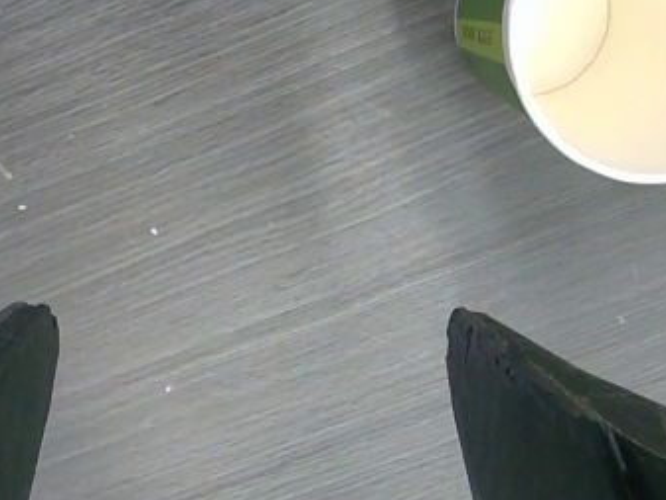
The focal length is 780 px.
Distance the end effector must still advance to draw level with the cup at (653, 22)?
15.0 centimetres
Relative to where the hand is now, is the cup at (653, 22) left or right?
Right
